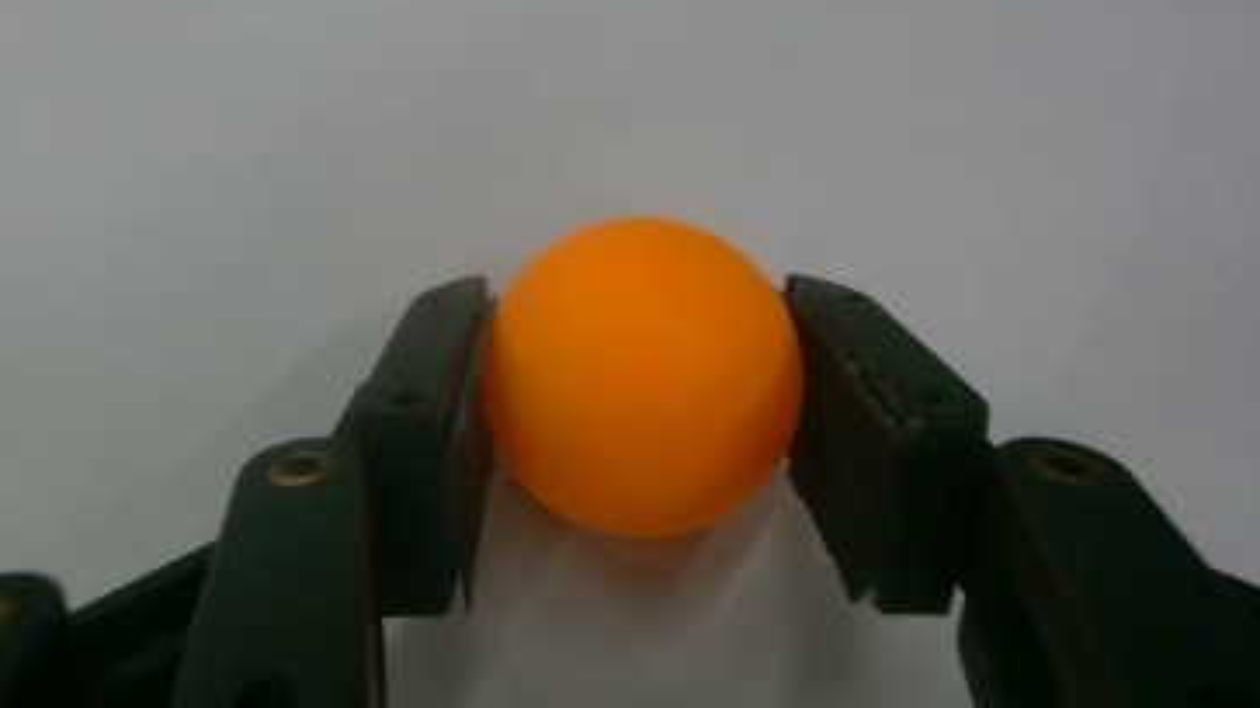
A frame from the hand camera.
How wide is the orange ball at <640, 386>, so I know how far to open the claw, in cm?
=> 3.4
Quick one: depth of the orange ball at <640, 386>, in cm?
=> 7.0
